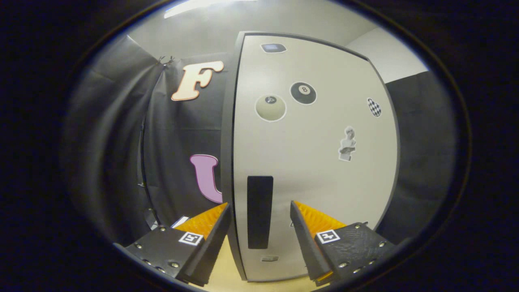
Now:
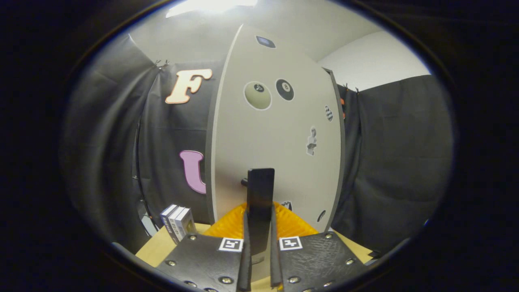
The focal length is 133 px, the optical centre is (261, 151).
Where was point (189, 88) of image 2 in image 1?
[198, 82]
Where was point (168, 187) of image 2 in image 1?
[178, 195]
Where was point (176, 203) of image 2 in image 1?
[189, 213]
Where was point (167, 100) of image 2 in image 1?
[173, 97]
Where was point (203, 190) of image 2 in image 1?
[219, 200]
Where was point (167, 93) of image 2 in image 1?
[173, 90]
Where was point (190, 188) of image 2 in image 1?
[204, 197]
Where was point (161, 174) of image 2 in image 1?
[171, 182]
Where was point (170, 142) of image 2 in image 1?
[178, 145]
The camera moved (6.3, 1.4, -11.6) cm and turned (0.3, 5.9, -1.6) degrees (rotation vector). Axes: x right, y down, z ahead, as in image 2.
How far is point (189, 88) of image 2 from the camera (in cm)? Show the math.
Same point in image 1: (198, 82)
Lens distortion: too large to triangulate
Depth: about 69.3 cm
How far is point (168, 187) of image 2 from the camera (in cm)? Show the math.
Same point in image 1: (178, 195)
Lens distortion: too large to triangulate
Depth: about 66.6 cm
